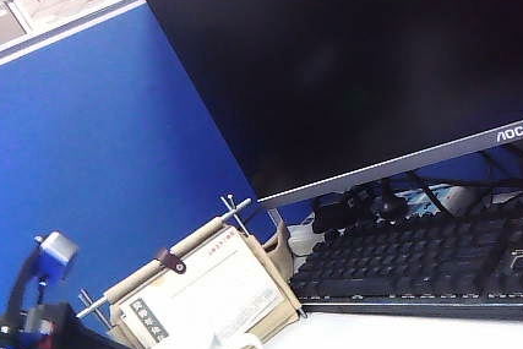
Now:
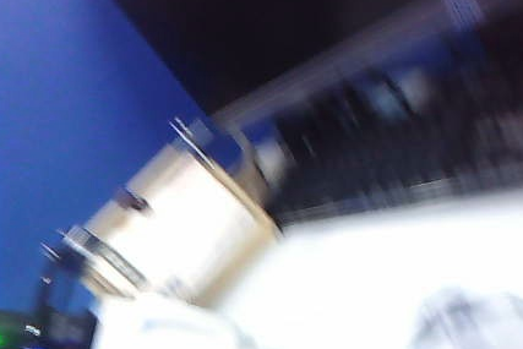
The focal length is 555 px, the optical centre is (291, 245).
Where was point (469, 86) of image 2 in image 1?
[508, 215]
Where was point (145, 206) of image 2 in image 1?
[184, 270]
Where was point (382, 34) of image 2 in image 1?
[436, 156]
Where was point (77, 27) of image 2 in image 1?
[149, 93]
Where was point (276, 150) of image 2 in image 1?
[309, 235]
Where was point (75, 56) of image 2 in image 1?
[141, 118]
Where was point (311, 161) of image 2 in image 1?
[345, 253]
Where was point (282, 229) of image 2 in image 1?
[306, 313]
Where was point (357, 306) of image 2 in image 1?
out of view
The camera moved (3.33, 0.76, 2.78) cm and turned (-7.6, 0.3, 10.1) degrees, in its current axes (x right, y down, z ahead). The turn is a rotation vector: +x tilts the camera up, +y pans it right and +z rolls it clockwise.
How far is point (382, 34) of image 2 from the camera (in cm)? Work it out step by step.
Same point in image 1: (436, 156)
Lens distortion: small
Corrected for the turn = (436, 156) rotated by (7.6, -0.3, -10.1) degrees = (413, 54)
Disparity in x = 413 - 382 = 31 px
Pixels from centre = 413 - 291 = 122 px
Depth = (focal length * move right - pixels from centre * move ahead) / disparity = (555 * 3.33 - 122 * 2.78) / 31 = (1848.15 - 339.16) / 31 = 1508.99 / 31 = 48.7 cm
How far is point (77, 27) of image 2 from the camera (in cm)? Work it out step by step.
Same point in image 1: (149, 93)
Lens distortion: small
Corrected for the turn = (149, 93) rotated by (7.6, -0.3, -10.1) degrees = (107, 40)
Disparity in x = 107 - 77 = 30 px
Pixels from centre = 107 - 291 = -184 px
Depth = (focal length * move right - pixels from centre * move ahead) / disparity = (555 * 3.33 - (-184) * 2.78) / 30 = (1848.15 - (-511.52)) / 30 = 2359.67 / 30 = 78.7 cm
